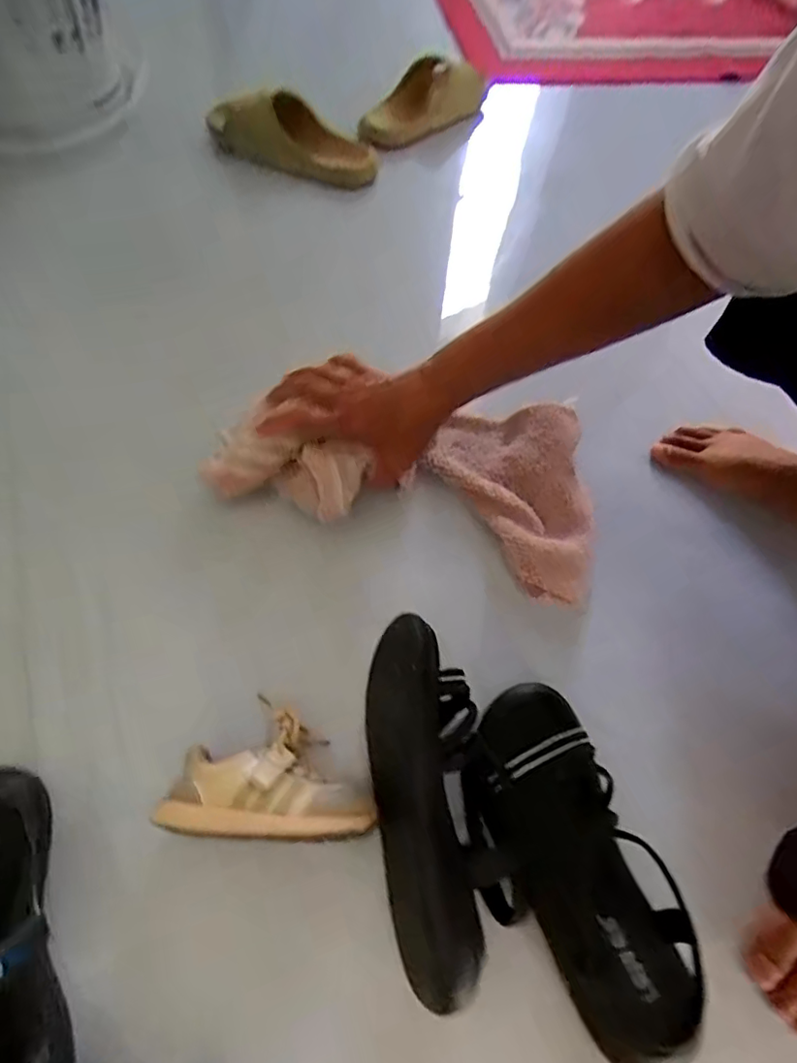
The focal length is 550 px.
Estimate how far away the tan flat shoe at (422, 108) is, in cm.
93.8
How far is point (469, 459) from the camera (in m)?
0.504
